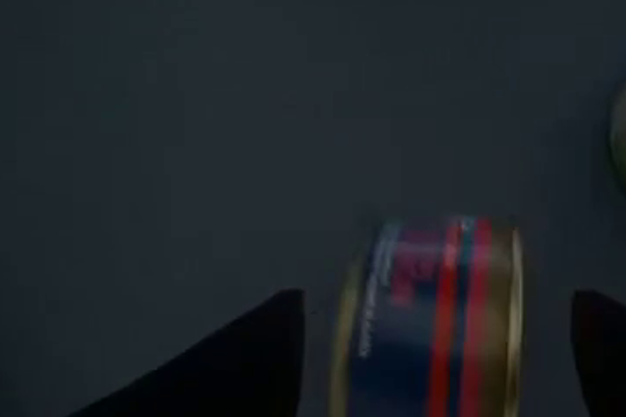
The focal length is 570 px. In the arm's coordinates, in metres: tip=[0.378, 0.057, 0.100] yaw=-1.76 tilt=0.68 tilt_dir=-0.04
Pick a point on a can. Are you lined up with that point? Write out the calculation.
Can: at (424, 381)
Going straight down, the gripper lands at: (442, 323)
Offset right in the picture ≈ -0.005 m
Offset up in the picture ≈ -0.013 m
Picture right, in the arm's axes = (cos(yaw), sin(yaw)) = (cos(-1.76), sin(-1.76)) = (-0.188, -0.982)
Picture up, in the arm's axes = (-sin(yaw), cos(yaw)) = (0.982, -0.188)
Move = offset right * picture right + offset up * picture up = -0.005 * (-0.188, -0.982) + (-0.013) * (0.982, -0.188) = (-0.012, 0.007) m
New position = tip + move = (0.378, 0.057) + (-0.012, 0.007) = (0.366, 0.064) m
Length of the move = sqrt((-0.012)^2 + 0.007^2) = 0.014 m
Lined up (within 0.02 m)? 0.014 < 0.02, so yes
